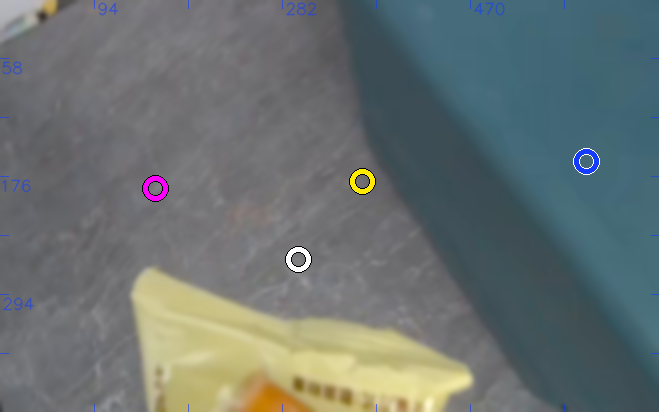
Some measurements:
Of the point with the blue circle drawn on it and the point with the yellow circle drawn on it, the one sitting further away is the point with the yellow circle drawn on it.
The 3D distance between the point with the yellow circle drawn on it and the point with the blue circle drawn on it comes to 9.9 inches.
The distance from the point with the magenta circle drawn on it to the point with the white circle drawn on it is 5.9 inches.
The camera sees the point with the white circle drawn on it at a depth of 15.8 inches.
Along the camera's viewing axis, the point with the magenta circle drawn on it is 17.3 inches out.
